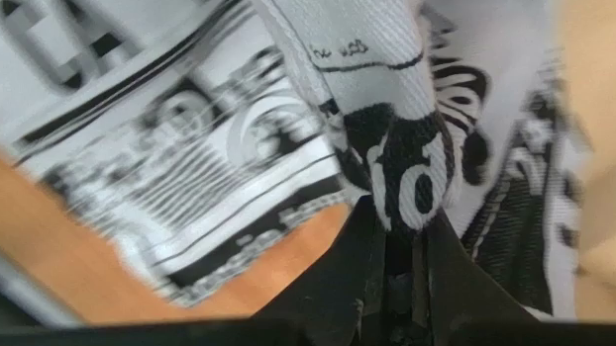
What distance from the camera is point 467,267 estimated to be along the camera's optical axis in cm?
10.0

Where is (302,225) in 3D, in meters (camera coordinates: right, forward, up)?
(-0.002, 0.325, -0.026)

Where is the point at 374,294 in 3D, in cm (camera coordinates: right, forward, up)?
(1.0, 9.2, -1.7)

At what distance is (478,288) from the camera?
9.1 cm

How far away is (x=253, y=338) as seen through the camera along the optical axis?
0.037m

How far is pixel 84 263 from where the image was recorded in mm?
325

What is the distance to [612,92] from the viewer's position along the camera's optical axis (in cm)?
31.1

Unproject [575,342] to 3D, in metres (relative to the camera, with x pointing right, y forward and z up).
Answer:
(0.014, 0.033, -0.009)

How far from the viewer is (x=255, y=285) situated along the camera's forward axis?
1.131 feet

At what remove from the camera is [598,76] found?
1.000 ft

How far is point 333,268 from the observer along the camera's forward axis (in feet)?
0.334

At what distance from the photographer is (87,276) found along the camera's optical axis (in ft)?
1.083
